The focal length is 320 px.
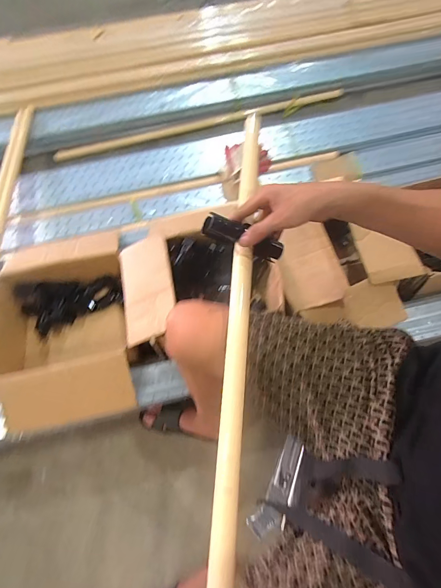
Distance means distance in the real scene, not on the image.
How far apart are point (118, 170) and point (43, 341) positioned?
2.010ft

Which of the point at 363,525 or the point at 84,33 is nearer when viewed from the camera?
the point at 363,525

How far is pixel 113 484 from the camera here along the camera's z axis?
2.711 feet

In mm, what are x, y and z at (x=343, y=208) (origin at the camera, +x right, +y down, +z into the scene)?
(156, -108, 411)

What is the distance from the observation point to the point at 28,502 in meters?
0.815

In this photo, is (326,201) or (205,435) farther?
(205,435)

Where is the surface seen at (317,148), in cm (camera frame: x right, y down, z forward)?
(34.6, -52.1, 116.5)

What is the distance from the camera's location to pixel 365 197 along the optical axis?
40.0cm

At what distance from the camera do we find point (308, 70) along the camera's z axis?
1325mm

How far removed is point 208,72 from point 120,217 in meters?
0.744

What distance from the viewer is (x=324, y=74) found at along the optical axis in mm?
1324

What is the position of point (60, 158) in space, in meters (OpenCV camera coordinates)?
(-0.622, -0.528, 1.266)

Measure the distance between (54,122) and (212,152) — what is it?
23.25 inches

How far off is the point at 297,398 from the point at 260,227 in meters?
0.245

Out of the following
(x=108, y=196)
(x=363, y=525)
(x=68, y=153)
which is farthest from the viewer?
(x=68, y=153)

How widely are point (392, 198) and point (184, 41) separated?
1.317 metres

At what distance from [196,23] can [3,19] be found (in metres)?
0.781

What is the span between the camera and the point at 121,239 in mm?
957

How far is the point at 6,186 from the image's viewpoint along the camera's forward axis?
1.064 m

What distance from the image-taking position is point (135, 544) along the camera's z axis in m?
0.783

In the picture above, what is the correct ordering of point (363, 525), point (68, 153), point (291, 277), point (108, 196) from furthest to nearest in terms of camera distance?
point (68, 153) → point (108, 196) → point (291, 277) → point (363, 525)

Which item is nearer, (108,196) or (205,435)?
(205,435)

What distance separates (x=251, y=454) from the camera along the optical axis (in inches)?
33.87
